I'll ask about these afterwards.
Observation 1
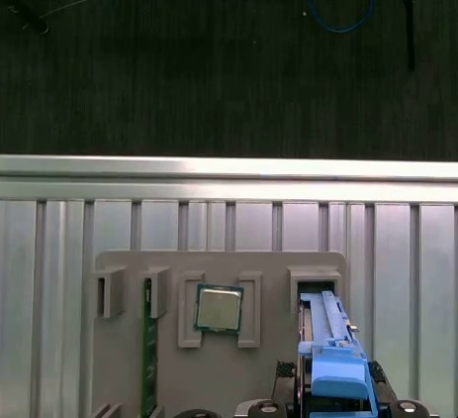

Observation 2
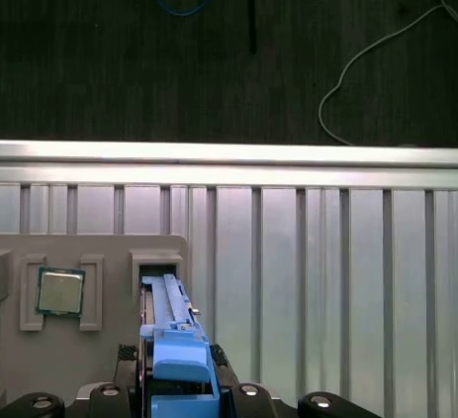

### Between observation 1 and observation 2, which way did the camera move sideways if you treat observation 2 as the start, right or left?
left

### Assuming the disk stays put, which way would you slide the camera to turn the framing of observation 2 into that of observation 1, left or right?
left

